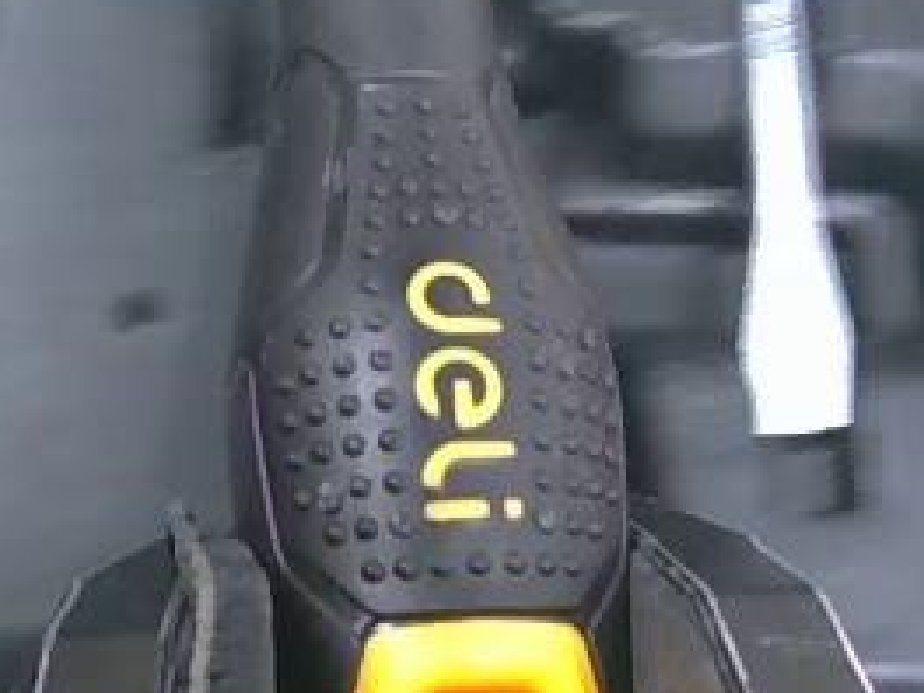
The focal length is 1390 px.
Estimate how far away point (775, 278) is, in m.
0.126
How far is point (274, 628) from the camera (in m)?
0.086
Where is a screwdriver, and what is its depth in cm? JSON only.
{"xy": [428, 432], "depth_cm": 8.5}
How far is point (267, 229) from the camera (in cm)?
9.6
